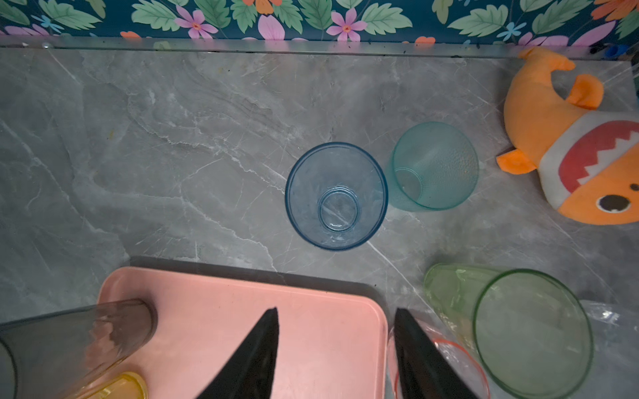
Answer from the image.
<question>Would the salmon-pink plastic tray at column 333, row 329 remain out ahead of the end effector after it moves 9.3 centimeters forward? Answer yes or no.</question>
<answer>Yes.</answer>
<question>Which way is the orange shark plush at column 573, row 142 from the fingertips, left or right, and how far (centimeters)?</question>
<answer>Right by 27.3 centimeters.</answer>
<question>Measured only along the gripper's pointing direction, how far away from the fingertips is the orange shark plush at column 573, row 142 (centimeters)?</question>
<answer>Roughly 19.0 centimeters.</answer>
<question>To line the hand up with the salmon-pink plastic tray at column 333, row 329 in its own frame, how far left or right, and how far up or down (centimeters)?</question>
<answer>Right by 0.4 centimeters, down by 18.8 centimeters.</answer>
